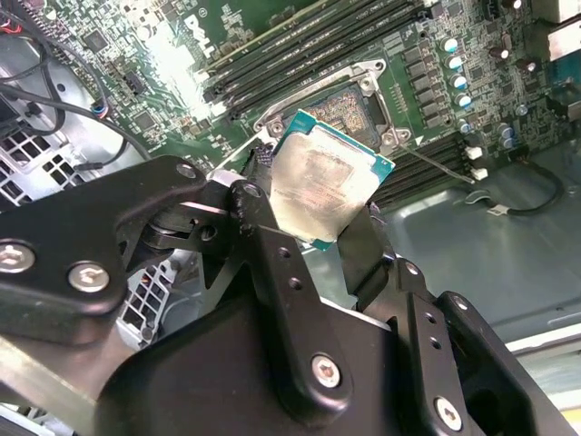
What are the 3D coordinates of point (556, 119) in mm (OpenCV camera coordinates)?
(198, -72, 264)

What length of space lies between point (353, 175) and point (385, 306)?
0.182ft

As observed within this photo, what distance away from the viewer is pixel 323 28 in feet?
0.752

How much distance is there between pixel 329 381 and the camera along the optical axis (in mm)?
60

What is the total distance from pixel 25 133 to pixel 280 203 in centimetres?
23.7

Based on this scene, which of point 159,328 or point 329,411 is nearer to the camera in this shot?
point 329,411

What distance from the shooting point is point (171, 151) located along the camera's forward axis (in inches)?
11.16

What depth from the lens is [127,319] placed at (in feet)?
0.954

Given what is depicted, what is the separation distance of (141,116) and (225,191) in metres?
0.187

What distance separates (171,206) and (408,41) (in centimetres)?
20.9

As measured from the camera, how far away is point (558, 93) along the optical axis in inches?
9.65

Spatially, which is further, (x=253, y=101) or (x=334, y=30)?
(x=253, y=101)

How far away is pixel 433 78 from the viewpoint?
0.247 metres

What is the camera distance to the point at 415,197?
0.996 feet

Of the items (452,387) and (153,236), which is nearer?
(452,387)

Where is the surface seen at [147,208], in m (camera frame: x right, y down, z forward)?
(-0.033, -0.002, 0.085)

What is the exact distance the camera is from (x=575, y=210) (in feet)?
0.750

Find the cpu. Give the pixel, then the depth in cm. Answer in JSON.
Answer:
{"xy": [318, 186], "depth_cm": 14.5}
